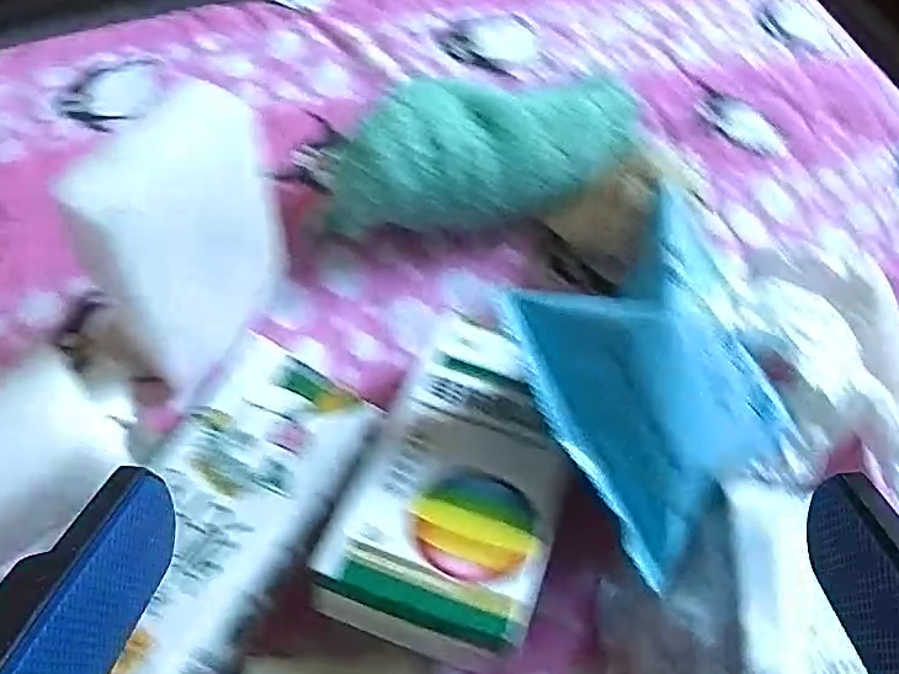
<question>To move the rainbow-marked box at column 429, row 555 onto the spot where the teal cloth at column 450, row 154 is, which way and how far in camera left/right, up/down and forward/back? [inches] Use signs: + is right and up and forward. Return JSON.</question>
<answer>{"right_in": 0.0, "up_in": 4.4, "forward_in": 3.4}</answer>
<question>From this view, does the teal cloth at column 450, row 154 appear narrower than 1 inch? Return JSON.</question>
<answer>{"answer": false}</answer>
